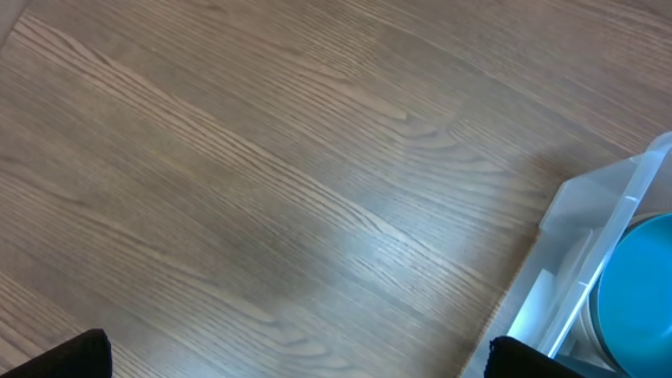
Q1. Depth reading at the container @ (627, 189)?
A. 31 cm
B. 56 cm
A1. A

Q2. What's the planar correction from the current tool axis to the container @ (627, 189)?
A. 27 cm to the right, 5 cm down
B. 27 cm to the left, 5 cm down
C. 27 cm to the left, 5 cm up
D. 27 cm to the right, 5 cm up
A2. A

